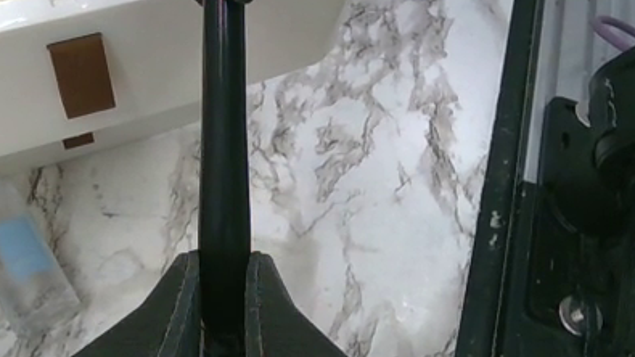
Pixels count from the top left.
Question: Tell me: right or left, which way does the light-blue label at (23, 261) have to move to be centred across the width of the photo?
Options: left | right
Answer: right

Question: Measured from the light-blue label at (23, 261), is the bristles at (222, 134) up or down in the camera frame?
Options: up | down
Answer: up

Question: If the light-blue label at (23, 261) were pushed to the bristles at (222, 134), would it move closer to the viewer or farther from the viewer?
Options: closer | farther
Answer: closer

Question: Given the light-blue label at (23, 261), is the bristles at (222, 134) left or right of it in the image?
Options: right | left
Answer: right

